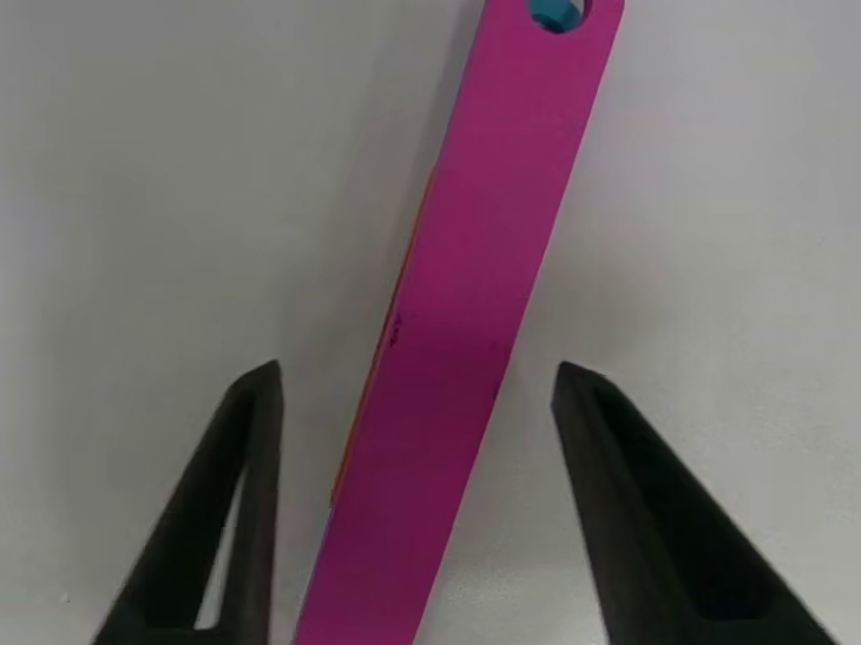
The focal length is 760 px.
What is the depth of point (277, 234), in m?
0.13
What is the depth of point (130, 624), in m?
0.08
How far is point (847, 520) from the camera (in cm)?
14.0
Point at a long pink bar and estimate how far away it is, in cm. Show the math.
Location: (499, 177)
Opposite edges: (385, 334), (504, 373)
Size in the image = sqrt((504 - 385)**2 + (373 - 334)**2) = 125 px
Actual size ~ 1.9 cm
Depth = focal length * actual size / size in the image = 760 * 1.9 / 125 = 11.6 cm
